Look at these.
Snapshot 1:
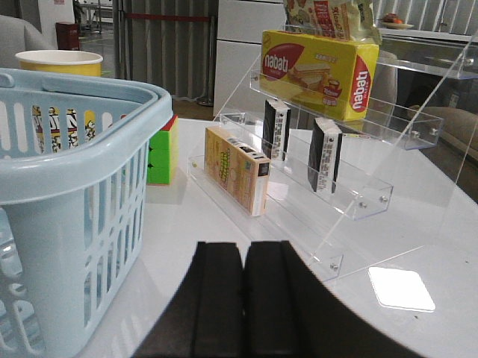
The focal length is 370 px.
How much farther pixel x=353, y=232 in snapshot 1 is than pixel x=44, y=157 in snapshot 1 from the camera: 309 millimetres.
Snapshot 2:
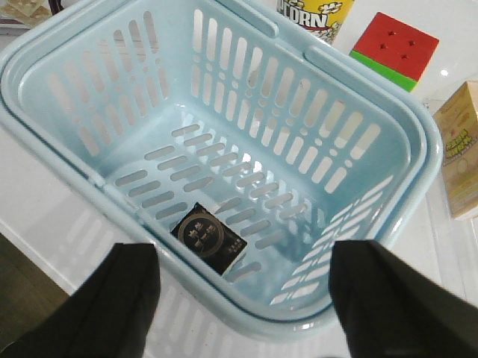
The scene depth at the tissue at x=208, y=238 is 383 millimetres.
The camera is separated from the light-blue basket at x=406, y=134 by 302 millimetres.
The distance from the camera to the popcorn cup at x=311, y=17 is 473 millimetres.
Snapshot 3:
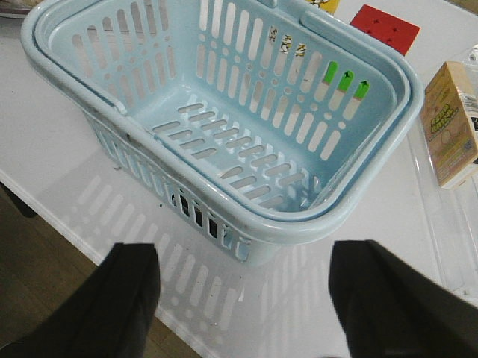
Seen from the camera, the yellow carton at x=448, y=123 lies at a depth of 484 millimetres.
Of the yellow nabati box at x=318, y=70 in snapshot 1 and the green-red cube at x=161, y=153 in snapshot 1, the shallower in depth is the yellow nabati box.
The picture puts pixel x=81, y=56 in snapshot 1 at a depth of 602 millimetres.
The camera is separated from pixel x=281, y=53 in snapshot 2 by 339 millimetres.
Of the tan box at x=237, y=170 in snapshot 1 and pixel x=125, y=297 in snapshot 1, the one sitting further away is the tan box at x=237, y=170 in snapshot 1.
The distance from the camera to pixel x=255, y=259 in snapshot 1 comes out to 102 millimetres.
